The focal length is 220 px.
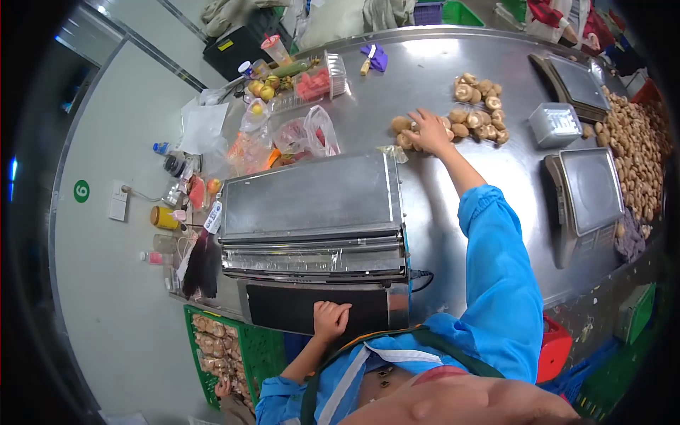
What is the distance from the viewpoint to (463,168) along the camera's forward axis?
408mm

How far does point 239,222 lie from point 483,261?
0.557m

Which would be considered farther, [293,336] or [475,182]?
[293,336]

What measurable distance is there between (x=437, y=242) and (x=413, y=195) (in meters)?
0.146

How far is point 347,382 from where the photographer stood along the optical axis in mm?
196

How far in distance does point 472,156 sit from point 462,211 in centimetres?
28.9

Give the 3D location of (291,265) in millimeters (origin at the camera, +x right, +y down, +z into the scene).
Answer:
(-125, 132, 464)

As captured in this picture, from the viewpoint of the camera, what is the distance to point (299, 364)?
382 millimetres

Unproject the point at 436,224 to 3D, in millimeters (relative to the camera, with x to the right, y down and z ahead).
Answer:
(246, 51, 569)

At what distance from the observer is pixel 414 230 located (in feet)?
1.870

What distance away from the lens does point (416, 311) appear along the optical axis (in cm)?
51.3

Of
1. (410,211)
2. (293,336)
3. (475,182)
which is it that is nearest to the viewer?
(475,182)

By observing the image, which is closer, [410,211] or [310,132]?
[310,132]

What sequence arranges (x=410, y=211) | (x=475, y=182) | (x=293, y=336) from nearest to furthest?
1. (x=475, y=182)
2. (x=410, y=211)
3. (x=293, y=336)

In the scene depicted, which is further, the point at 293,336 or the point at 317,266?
the point at 293,336

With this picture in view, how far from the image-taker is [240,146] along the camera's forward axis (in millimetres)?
772

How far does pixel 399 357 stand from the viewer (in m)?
0.205

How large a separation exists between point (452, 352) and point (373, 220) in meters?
0.289

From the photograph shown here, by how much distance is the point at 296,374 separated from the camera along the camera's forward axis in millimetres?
360

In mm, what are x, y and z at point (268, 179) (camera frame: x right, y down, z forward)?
(-202, -66, 529)

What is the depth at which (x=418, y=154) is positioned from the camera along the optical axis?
2.018ft

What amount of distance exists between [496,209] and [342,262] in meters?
0.311

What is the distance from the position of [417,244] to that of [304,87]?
0.660 meters
